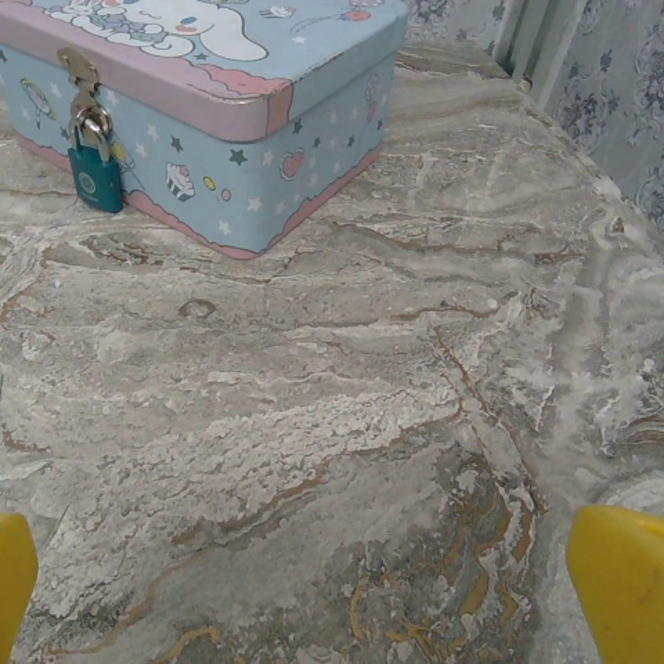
[INFO] forward distance from the jaw tips along the tool axis to the pale blue cartoon tin located at (269,154): 5.9in.
[INFO] the pale blue cartoon tin located at (269,154) offset left or right of the gripper: 0.5in to the left.
[INFO] the padlock located at (97,172) horizontal side vs hand: Left.
